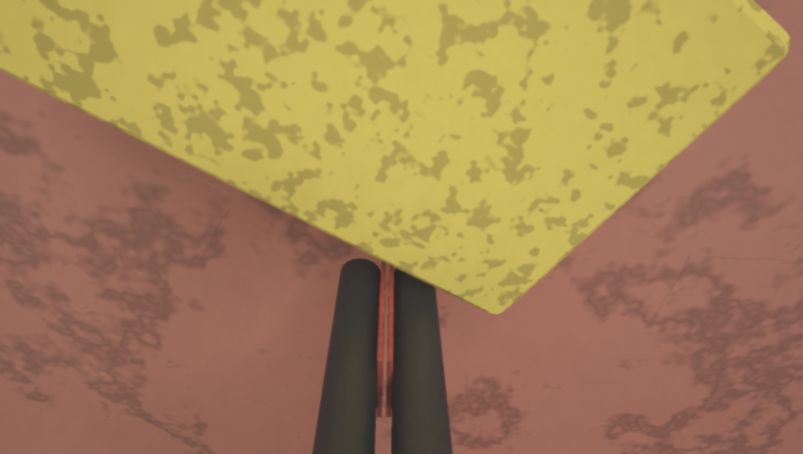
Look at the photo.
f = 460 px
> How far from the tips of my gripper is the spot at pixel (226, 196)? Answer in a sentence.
Measured at the fingertips, my distance to the spot at pixel (226, 196) is 50 millimeters.
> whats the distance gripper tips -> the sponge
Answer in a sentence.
Measured from the fingertips, the sponge is 53 millimeters away.
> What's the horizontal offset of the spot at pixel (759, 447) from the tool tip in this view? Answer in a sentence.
The left/right displacement of the spot at pixel (759, 447) relative to the tool tip is 150 millimeters to the right.
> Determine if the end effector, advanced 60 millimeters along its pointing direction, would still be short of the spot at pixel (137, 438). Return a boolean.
false
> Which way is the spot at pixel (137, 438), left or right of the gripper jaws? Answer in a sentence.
Relative to the gripper, the spot at pixel (137, 438) is on the left.
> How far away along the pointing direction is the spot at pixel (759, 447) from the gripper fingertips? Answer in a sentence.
Measured along the approach axis, the fingertips are short of the spot at pixel (759, 447) by 19 millimeters.
